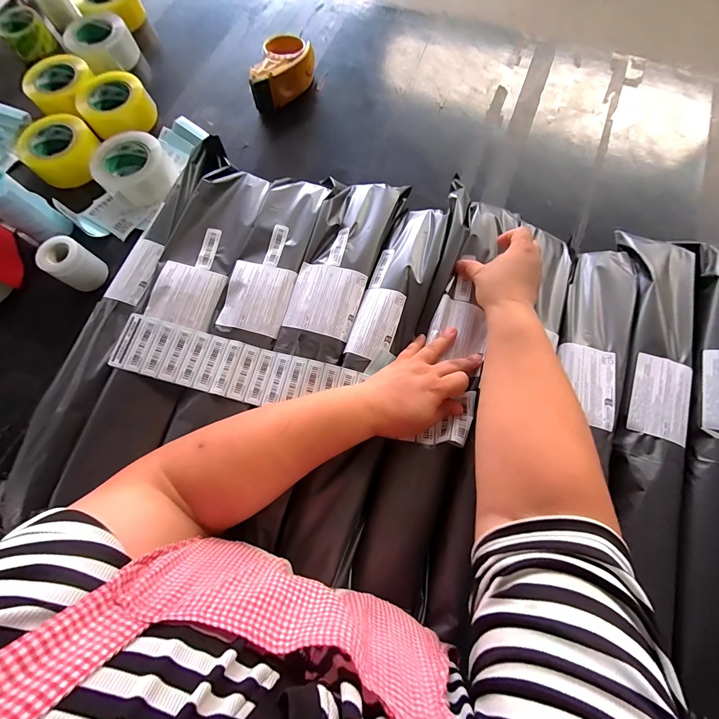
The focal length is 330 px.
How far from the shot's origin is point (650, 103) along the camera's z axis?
0.63 m

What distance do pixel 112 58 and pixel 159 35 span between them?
0.17 m

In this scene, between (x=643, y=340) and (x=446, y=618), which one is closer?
(x=446, y=618)

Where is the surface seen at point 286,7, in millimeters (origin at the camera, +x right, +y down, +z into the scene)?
(-165, -794, 741)

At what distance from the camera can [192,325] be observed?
43.1 centimetres

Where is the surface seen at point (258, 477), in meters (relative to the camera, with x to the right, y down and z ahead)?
(-0.096, 0.112, 0.311)

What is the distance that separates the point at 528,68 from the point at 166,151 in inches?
28.59

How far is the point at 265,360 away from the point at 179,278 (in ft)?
0.54

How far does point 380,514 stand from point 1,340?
668 millimetres

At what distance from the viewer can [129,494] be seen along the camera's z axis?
0.891 ft

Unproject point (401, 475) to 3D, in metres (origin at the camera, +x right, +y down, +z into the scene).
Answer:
(0.050, 0.140, 0.394)

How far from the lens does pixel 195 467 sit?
0.29m

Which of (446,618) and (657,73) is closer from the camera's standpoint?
(446,618)

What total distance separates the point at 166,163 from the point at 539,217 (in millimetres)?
661

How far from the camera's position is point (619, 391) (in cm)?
38.7

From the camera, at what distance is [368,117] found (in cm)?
64.9

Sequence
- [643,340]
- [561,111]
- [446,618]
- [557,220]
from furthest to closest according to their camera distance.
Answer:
1. [561,111]
2. [557,220]
3. [643,340]
4. [446,618]

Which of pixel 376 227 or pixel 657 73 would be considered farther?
pixel 657 73

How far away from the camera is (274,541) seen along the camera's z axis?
373 millimetres

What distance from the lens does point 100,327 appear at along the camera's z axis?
437 mm

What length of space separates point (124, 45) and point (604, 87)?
0.97 metres

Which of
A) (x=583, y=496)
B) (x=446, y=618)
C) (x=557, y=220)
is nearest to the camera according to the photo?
(x=583, y=496)

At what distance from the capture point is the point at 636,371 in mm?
400
